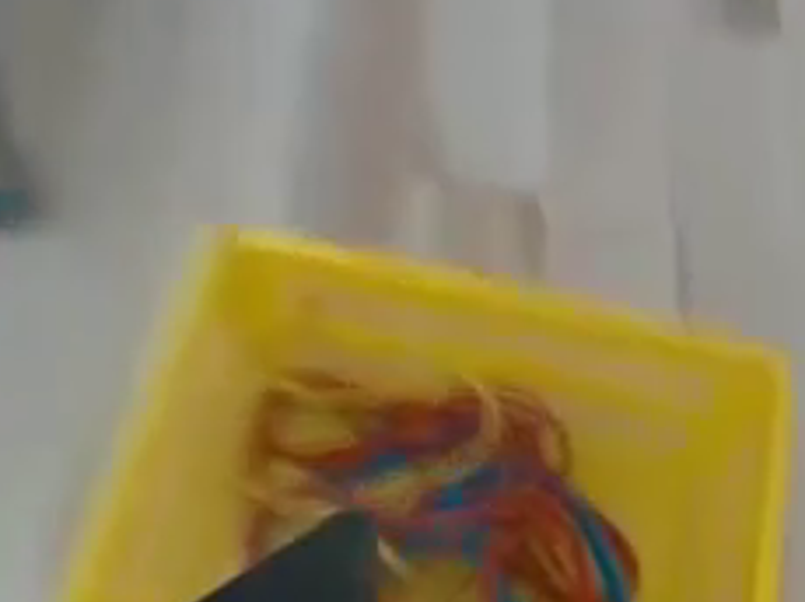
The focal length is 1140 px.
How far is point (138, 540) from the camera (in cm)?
25.9
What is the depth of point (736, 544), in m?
0.284
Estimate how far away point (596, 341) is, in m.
0.295
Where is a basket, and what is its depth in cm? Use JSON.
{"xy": [712, 579], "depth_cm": 29.6}
